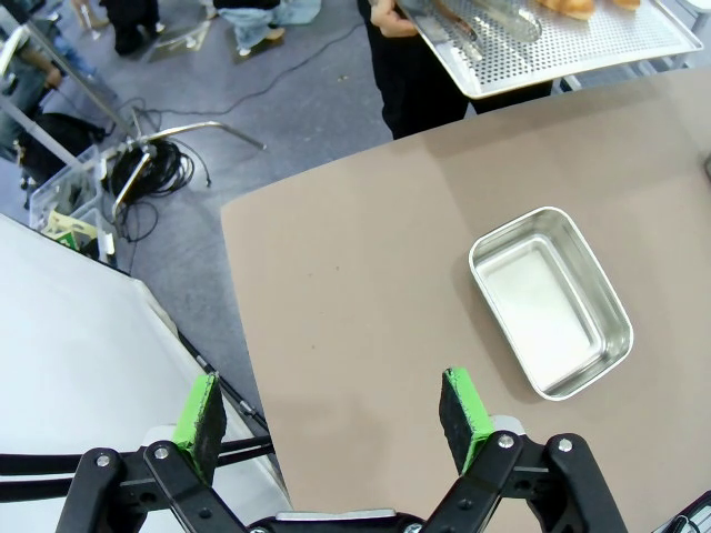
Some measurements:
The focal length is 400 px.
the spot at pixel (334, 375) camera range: 434 mm
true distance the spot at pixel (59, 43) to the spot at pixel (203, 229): 1720 mm
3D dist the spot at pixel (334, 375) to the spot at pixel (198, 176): 1473 mm
